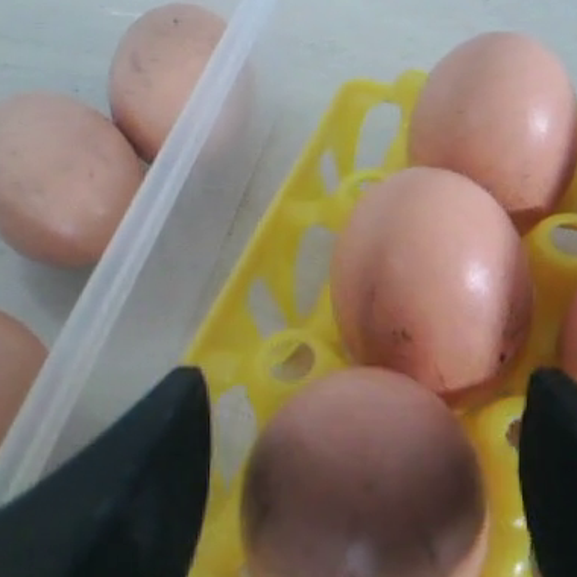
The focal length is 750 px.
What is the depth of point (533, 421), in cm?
11.1
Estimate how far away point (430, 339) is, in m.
0.134
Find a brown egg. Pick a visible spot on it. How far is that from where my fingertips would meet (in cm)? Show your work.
Where the fingertips would meet: pixel (369, 418), depth ≈ 12.0 cm
Brown egg: pixel (363, 494), depth ≈ 10.7 cm
Ahead = object depth - fingertip depth = 10.7 - 12.0 = -1.3 cm
Right of the fingertips ≈ -0.1 cm
Down from the fingertips ≈ 0.7 cm
Total distance = √(ahead² + right² + down²) = √((-1.3)² + (-0.1)² + 0.7²) = 1.5 cm
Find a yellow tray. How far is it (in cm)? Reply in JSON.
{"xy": [290, 359], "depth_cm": 14.8}
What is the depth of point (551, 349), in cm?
14.8
